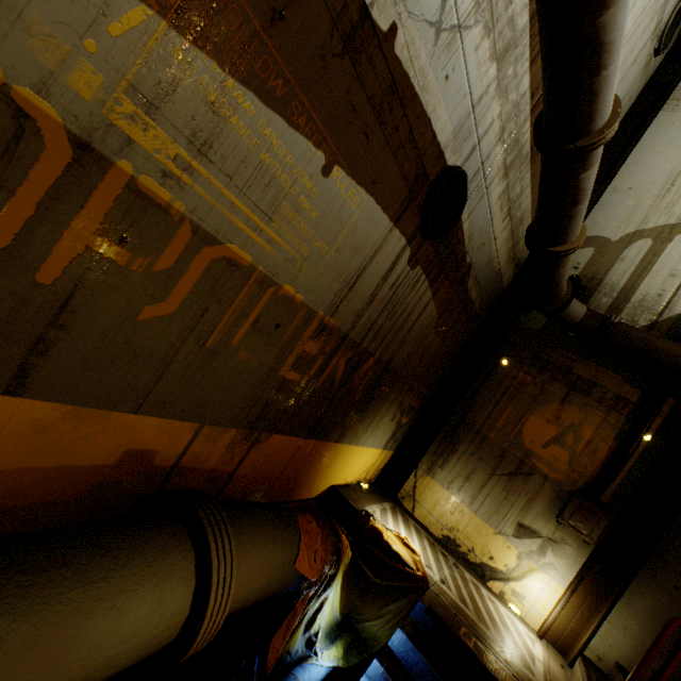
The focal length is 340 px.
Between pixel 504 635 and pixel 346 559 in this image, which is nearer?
pixel 346 559

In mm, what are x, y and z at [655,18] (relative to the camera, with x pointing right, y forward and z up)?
(5400, 5828, 5509)

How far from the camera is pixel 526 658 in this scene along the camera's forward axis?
443cm

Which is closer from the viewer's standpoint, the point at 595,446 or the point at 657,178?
the point at 595,446

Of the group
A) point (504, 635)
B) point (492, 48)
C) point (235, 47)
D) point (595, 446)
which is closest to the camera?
point (235, 47)

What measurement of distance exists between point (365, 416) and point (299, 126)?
13.3 ft

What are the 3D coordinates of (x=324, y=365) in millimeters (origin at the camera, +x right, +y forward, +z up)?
(-188, 3881, -285)

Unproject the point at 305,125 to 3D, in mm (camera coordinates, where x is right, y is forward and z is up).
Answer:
(-239, 2355, 1491)

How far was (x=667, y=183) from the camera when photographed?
258 inches

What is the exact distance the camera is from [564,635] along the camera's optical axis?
17.1ft

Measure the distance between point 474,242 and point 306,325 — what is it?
3.15 m

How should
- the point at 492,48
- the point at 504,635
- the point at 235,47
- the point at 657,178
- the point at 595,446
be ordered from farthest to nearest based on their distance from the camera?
the point at 657,178
the point at 595,446
the point at 504,635
the point at 492,48
the point at 235,47

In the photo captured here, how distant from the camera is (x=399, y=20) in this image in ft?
8.11

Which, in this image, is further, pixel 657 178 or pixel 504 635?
pixel 657 178

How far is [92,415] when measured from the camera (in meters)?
2.28

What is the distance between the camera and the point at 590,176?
335cm

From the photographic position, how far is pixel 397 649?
3.80 meters

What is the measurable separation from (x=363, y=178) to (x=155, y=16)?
1729 millimetres

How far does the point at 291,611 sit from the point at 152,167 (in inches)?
147

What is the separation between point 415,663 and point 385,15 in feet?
19.4

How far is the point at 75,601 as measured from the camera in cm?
150

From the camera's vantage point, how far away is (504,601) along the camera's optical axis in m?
5.68

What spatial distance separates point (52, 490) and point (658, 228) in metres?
9.45
